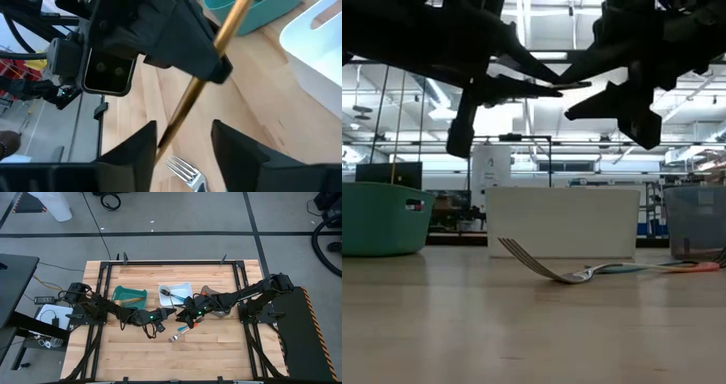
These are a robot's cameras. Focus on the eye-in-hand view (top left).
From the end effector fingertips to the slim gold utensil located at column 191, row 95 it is 30 mm.
